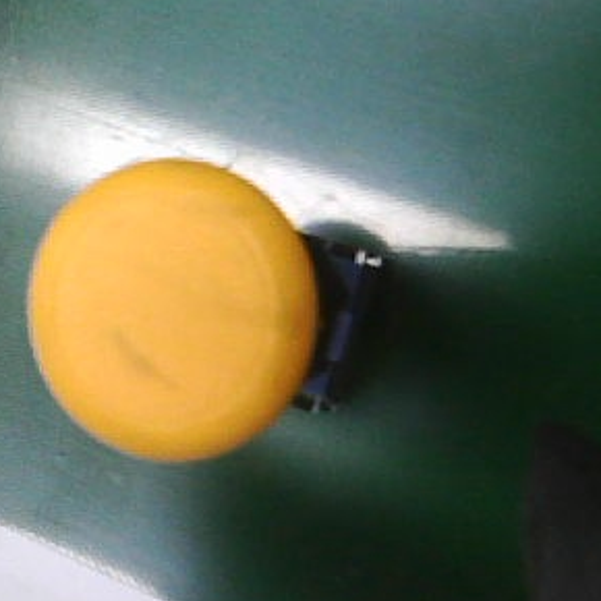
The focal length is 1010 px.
Question: I'm wondering whether the yellow button is less wide than 2.4 cm. Return a boolean.
Answer: false

Question: What's the camera depth reading for the yellow button?
Answer: 12.7 cm

